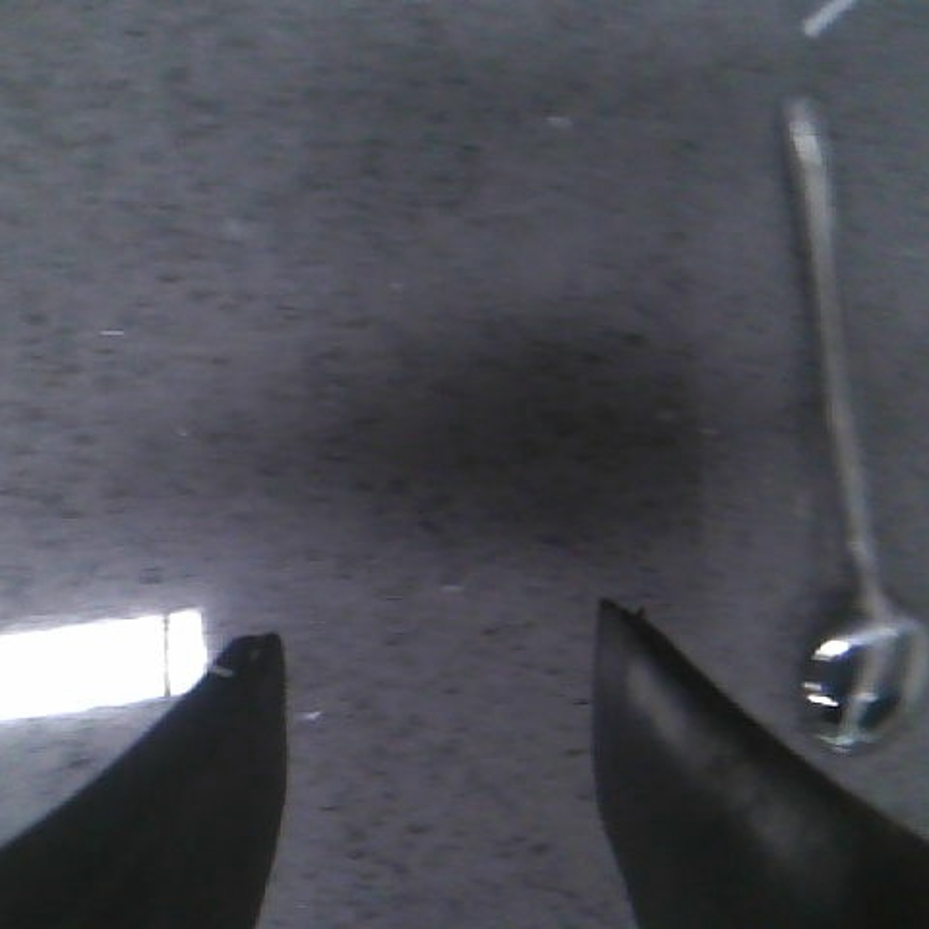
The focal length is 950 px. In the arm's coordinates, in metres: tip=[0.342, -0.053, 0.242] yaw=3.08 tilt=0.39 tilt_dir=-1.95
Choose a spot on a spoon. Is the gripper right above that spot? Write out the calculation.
Spoon: at (866, 676)
Where the gripper would land: (383, 574)
Gap right in the image ≈ 0.132 m
Gap up in the image ≈ -0.034 m
Image right, in the arm's axes = (cos(yaw), sin(yaw)) = (cos(3.08), sin(3.08)) = (-0.998, 0.062)
Image up, in the arm's axes = (-sin(yaw), cos(yaw)) = (-0.062, -0.998)
Move = gap right × image right + gap up × image up = 0.132 × (-0.998, 0.062) + (-0.034) × (-0.062, -0.998) = (-0.130, 0.042) m
New position = tip + move = (0.342, -0.053) + (-0.130, 0.042) = (0.212, -0.011) m
Length of the move = √((-0.130)² + 0.042²) = 0.137 m
Lined up (within 0.02 m)? 0.137 ≥ 0.02, so no
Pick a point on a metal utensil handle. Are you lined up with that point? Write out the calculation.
Metal utensil handle: at (806, 130)
Where the gripper would land: (383, 574)
Gap right in the image ≈ 0.118 m
Gap up in the image ≈ 0.115 m
Image right, in the arm's axes = (cos(yaw), sin(yaw)) = (cos(3.08), sin(3.08)) = (-0.998, 0.062)
Image up, in the arm's axes = (-sin(yaw), cos(yaw)) = (-0.062, -0.998)
Move = gap right × image right + gap up × image up = 0.118 × (-0.998, 0.062) + 0.115 × (-0.062, -0.998) = (-0.125, -0.107) m
New position = tip + move = (0.342, -0.053) + (-0.125, -0.107) = (0.217, -0.160) m
Length of the move = √((-0.125)² + (-0.107)²) = 0.165 m
Lined up (within 0.02 m)? 0.165 ≥ 0.02, so no
